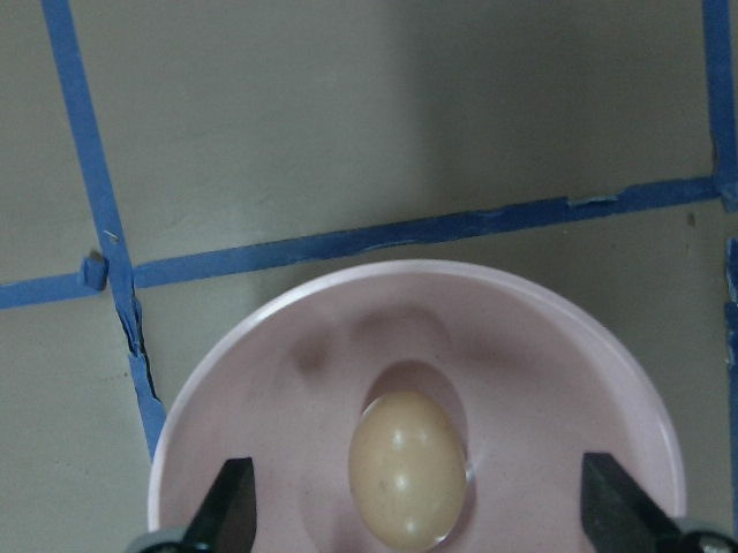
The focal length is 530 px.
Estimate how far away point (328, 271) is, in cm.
20.8
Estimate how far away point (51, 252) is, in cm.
20.5
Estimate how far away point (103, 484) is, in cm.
22.1
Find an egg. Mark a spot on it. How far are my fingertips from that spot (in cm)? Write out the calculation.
Where the fingertips would meet: at (413, 470), depth ≈ 16.0 cm
Egg: at (406, 466), depth ≈ 18.1 cm
Ahead = object depth - fingertip depth = 18.1 - 16.0 = 2.1 cm
Right of the fingertips ≈ -0.1 cm
Down from the fingertips ≈ 0.6 cm
Distance = √(ahead² + right² + down²) = √(2.1² + (-0.1)² + 0.6²) = 2.2 cm
